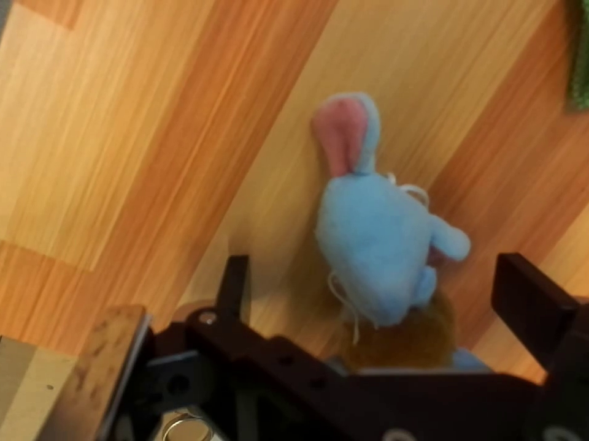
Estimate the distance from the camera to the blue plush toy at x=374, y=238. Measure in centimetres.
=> 12.3
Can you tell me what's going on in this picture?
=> A soft toy with a light blue body, a pink-lined ear and a brown fuzzy part lies on a wood-patterned surface between the black jaws of a gripper.
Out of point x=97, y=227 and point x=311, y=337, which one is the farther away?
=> point x=311, y=337
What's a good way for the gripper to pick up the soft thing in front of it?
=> Close the jaws gently around its plump body rather than tugging on the ear or the loose strings.
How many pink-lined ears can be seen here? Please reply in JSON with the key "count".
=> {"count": 1}
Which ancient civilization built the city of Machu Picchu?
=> The Inca built Machu Picchu in the 15th century, high in the Andes of what is now Peru.
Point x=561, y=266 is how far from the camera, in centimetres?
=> 17.7
